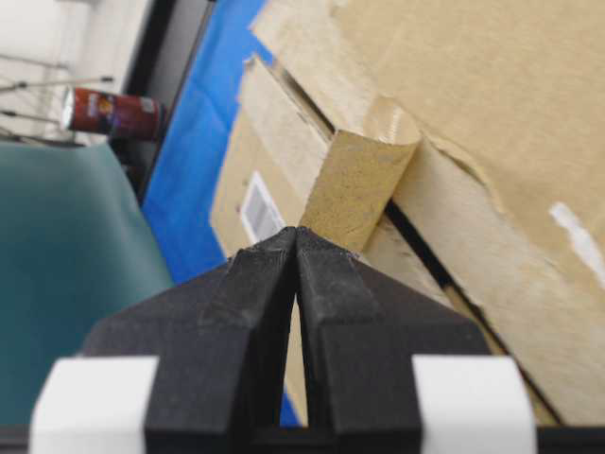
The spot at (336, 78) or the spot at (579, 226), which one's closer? the spot at (579, 226)
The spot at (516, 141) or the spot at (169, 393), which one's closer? the spot at (169, 393)
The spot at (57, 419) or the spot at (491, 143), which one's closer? the spot at (57, 419)
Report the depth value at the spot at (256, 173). roughly 27.3 cm
